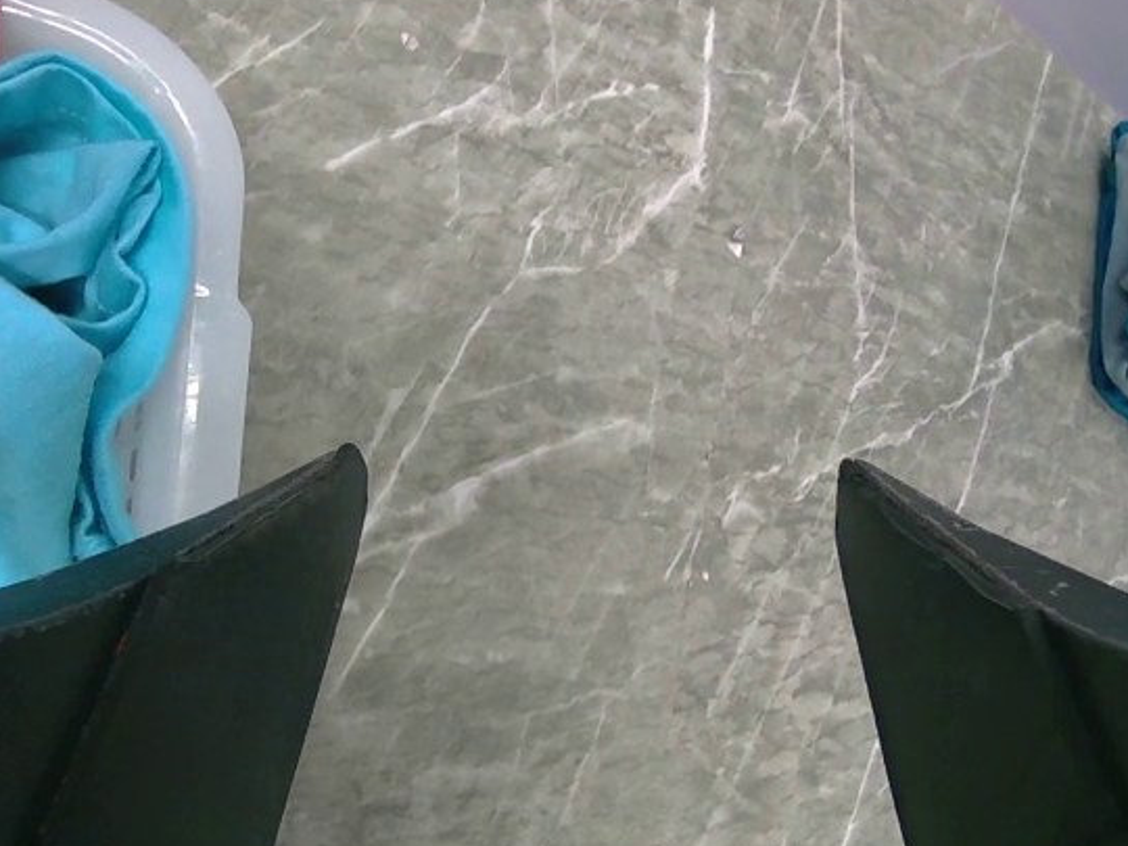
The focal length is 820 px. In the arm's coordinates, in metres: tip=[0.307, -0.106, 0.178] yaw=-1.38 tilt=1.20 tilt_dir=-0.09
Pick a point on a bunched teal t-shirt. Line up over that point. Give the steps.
Bunched teal t-shirt: at (49, 354)
Spot straight below the gripper: (334, 515)
Offset right in the image ≈ -0.085 m
Offset up in the image ≈ 0.017 m
Image right, in the arm's axes = (cos(yaw), sin(yaw)) = (cos(-1.38), sin(-1.38)) = (0.190, -0.982)
Image up, in the arm's axes = (-sin(yaw), cos(yaw)) = (0.982, 0.190)
Move = offset right * image right + offset up * image up = -0.085 * (0.190, -0.982) + 0.017 * (0.982, 0.190) = (0.001, 0.087) m
Target = tip + move = (0.307, -0.106) + (0.001, 0.087) = (0.308, -0.019) m
Length of the move = sqrt(0.001^2 + 0.087^2) = 0.087 m
Lined up already (within 0.02 m)? 0.087 >= 0.02, so no
